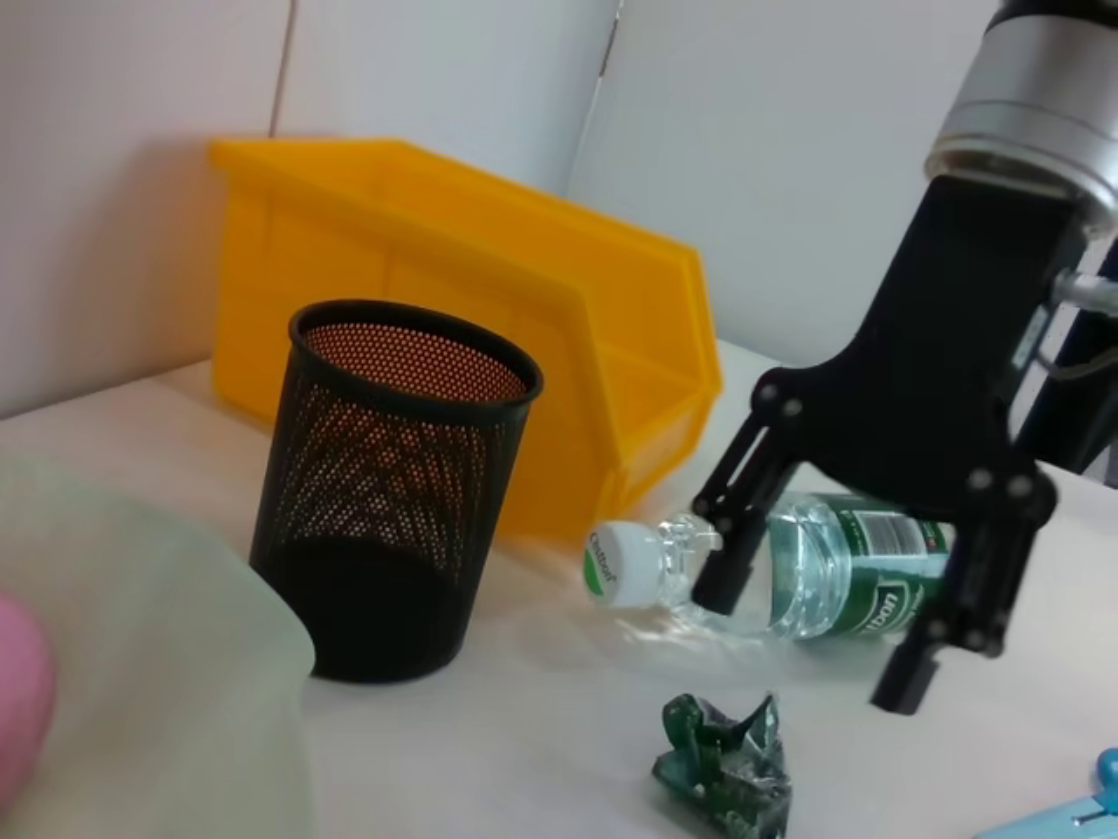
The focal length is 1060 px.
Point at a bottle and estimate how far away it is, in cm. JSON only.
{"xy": [844, 567], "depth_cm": 41.3}
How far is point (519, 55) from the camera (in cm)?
71.7
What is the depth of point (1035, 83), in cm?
26.8
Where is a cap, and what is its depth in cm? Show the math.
Pixel: (622, 563)
Opposite edges: (623, 521), (623, 607)
Span in pixels = 607 - 521 = 86 px
Physical span ~ 3.1 cm
Distance from the camera = focal length * physical span / span in pixels = 1060 * 3.1 / 86 = 38.2 cm
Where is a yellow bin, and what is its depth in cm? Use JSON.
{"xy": [381, 219], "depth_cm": 42.3}
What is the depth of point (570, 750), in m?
0.34
